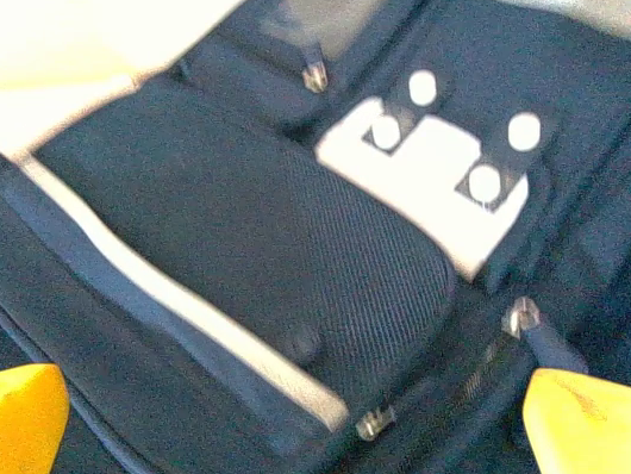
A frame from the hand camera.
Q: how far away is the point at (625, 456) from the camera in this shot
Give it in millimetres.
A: 72mm or so.
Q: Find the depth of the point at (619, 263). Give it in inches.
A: I'd estimate 8.5in.
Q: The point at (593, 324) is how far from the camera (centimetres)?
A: Depth: 21.7cm.
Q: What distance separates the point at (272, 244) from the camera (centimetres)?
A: 21.3cm, roughly.
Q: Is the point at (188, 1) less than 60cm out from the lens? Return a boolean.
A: true
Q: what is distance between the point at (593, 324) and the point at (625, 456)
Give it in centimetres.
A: I'd say 16.6cm.
